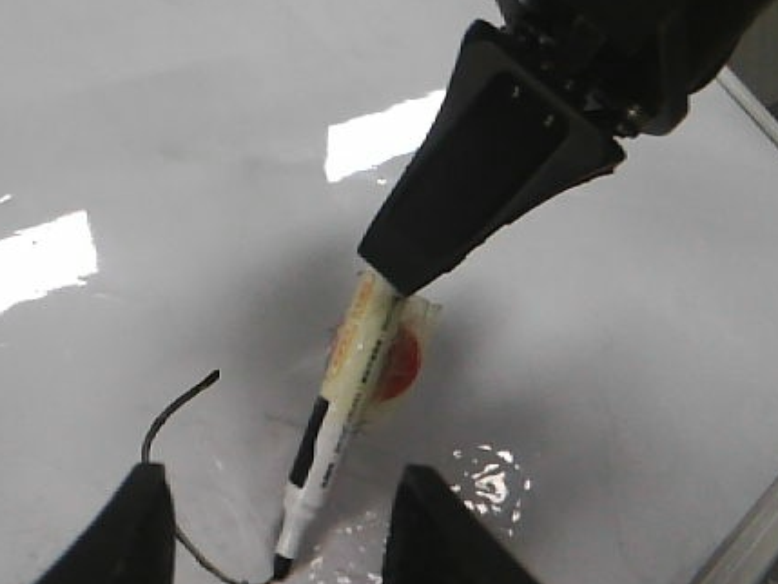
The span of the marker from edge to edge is 1.4 cm.
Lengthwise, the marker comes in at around 9.5 cm.
